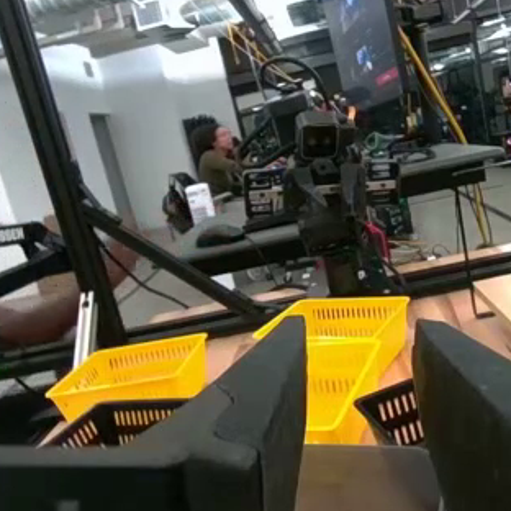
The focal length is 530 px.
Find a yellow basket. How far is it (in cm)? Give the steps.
Location: (143, 382)
Endpoints: (46, 393), (203, 362)
Size in the image = sqrt((203 - 46)^2 + (393 - 362)^2) = 160 px
Actual size ≈ 16.6 cm
Depth = focal length * actual size / size in the image = 530 * 16.6 / 160 = 55.0 cm
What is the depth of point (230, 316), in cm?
80.6
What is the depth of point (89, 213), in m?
0.734
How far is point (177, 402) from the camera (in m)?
0.487
